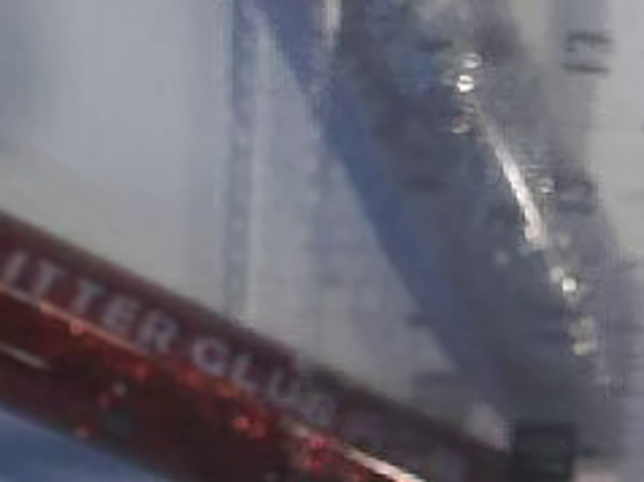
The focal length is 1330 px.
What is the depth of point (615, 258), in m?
0.10
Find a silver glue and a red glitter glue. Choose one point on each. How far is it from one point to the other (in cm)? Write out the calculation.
Silver glue: at (418, 93), depth ≈ 9.8 cm
Red glitter glue: at (63, 320), depth ≈ 10.1 cm
Gap in the image plane ≈ 3.2 cm
Depth gap = 10.1 − 9.8 = 0.3 cm
Distance = √(gap in the image plane² + depth gap²) = √(3.2² + 0.3²) = 3.2 cm
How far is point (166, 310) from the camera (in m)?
0.10
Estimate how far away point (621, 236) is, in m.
0.10
